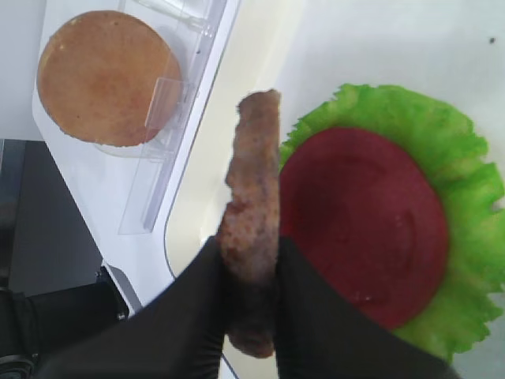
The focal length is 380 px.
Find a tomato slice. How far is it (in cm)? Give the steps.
Pixel: (361, 211)
Edges: (299, 147), (436, 289)
Size in pixels = √((436 − 299)² + (289 − 147)²) = 197 px
Real size ≈ 7.9 cm
Distance = focal length × real size / size in pixels = 380 × 7.9 / 197 = 15.2 cm
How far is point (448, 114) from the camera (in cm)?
13.7
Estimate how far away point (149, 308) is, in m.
0.076
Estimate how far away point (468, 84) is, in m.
0.149
